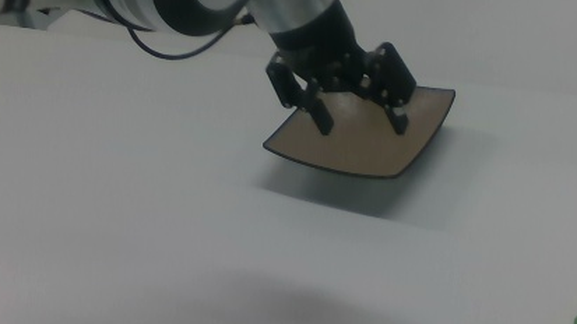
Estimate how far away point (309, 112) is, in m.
0.893
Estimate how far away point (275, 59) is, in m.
0.869
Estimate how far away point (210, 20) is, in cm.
67.5
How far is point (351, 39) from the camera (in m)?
0.804
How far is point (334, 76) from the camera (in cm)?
82.0
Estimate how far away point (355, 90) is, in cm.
82.7
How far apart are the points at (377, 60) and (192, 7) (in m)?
0.206
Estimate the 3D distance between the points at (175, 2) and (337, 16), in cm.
18.3
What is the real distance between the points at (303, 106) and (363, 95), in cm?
8.5
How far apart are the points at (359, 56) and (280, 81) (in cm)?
10.0
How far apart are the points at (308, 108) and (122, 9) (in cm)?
25.4
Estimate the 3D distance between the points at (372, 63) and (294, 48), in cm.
7.8
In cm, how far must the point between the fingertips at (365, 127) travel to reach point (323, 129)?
4.6
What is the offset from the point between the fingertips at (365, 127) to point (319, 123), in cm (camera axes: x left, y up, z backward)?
4.9, 0.4, -0.8
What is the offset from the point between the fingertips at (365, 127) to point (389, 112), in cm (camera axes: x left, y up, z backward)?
-2.0, 1.7, 5.2
